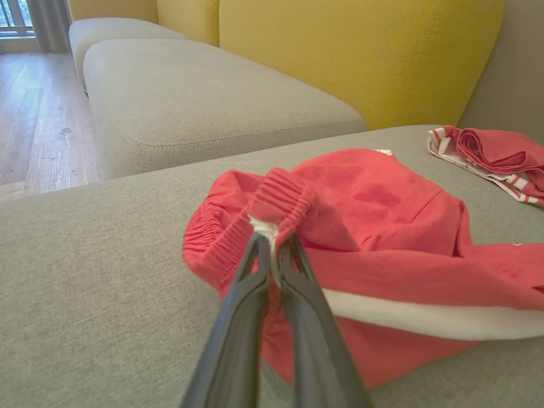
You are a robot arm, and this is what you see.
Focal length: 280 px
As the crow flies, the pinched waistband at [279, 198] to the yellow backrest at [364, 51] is 74.3 centimetres.
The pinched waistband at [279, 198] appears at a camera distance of 10.1 centimetres.
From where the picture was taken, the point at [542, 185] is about 29.6 centimetres away.
